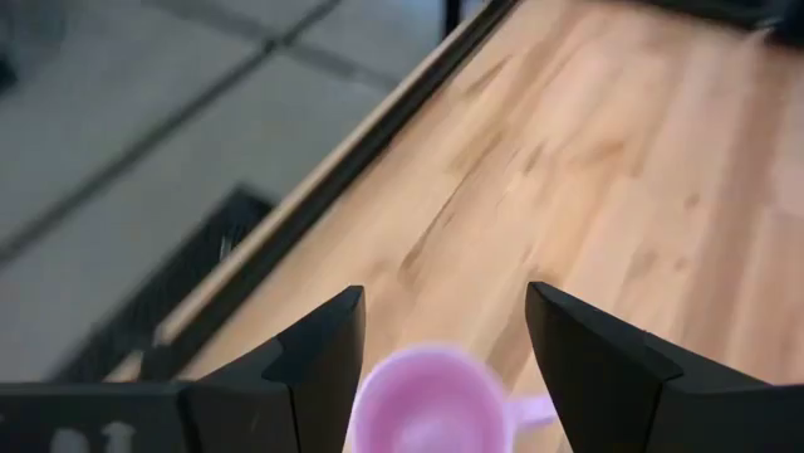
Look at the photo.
forward gap from fingertips along the tool axis to the lilac mug:
11 cm
the lilac mug above/below tool axis (wrist cam):
Down 14 cm
